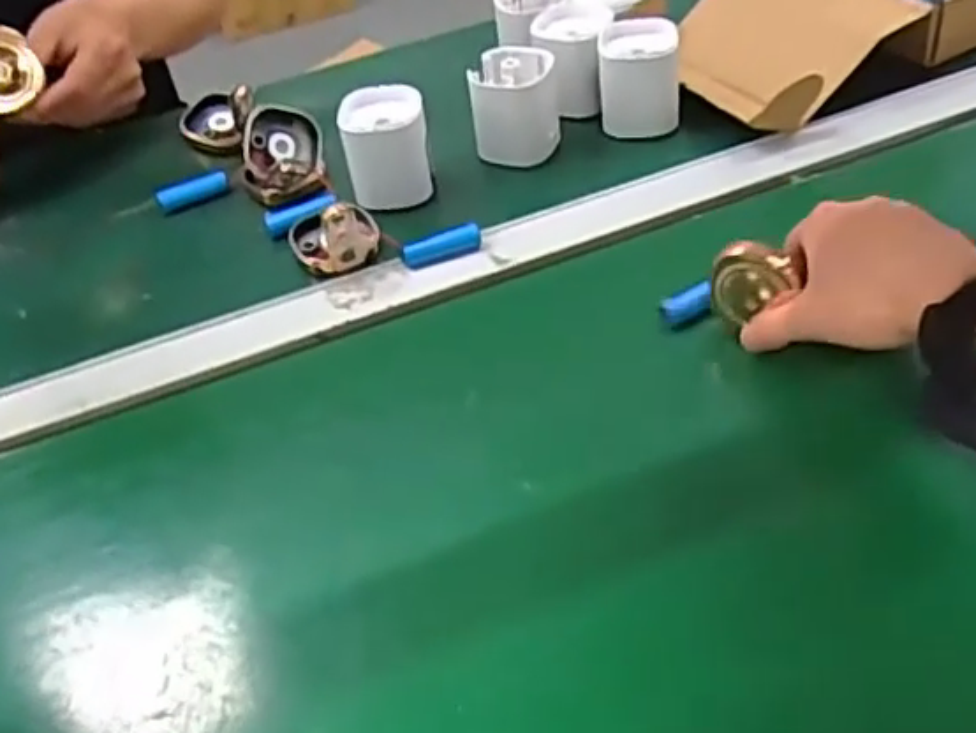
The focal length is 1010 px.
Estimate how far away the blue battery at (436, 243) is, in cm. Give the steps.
Endpoints: (401, 259), (481, 235)
Physical span ≈ 5.3 cm
Span in the image = √((481 - 401)² + (259 - 235)²) = 84 px
Distance = focal length · physical span / span in the image = 1010 · 5.3 / 84 = 63.7 cm
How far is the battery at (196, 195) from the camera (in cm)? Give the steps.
Endpoints: (156, 204), (228, 179)
Physical span ≈ 5.4 cm
Span in the image = √((228 - 156)² + (204 - 179)²) = 76 px
Distance = focal length · physical span / span in the image = 1010 · 5.4 / 76 = 71.8 cm
